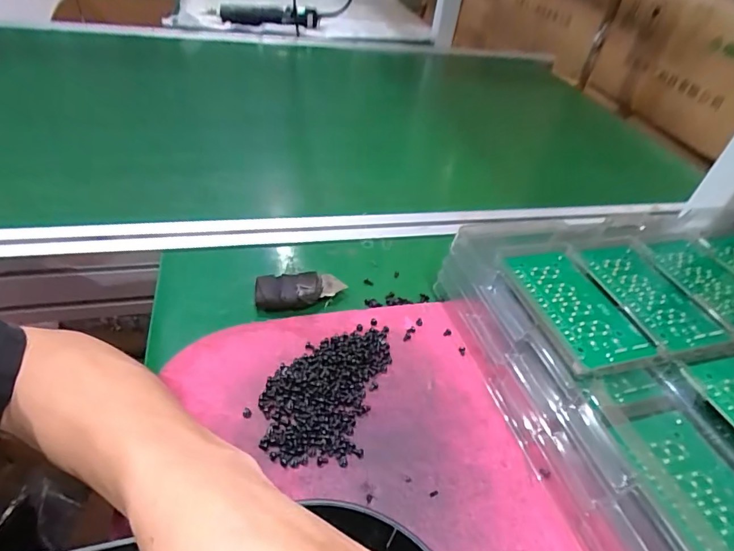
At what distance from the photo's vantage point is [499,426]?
0.304m

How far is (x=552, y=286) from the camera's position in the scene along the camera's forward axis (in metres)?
0.332

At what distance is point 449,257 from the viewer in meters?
0.390

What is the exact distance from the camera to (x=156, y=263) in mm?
417

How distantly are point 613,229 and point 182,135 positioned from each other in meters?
0.496

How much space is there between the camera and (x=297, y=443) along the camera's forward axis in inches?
10.75

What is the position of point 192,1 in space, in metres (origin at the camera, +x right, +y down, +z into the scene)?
(-0.420, -0.656, 1.094)

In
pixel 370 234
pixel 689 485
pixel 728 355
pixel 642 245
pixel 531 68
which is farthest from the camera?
pixel 531 68

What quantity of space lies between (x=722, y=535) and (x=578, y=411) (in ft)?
0.274

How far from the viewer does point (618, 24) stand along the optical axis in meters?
1.077

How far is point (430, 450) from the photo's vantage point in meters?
0.282

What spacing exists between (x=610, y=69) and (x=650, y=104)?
0.626ft

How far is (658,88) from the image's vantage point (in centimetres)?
100.4

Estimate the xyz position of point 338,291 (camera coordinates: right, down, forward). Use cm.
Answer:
(-2.4, 1.3, 38.0)

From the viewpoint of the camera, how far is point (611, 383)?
0.942ft

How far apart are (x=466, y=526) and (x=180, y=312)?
0.822 ft

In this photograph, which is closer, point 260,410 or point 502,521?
point 502,521

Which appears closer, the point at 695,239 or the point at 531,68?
the point at 695,239

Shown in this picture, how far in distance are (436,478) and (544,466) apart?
7.1 cm

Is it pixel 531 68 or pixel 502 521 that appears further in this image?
pixel 531 68

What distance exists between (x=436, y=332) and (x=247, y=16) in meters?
0.907

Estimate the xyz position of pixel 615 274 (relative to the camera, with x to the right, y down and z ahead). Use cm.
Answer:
(19.4, -0.1, 35.4)

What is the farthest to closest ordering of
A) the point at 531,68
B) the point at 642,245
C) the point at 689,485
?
the point at 531,68 → the point at 642,245 → the point at 689,485
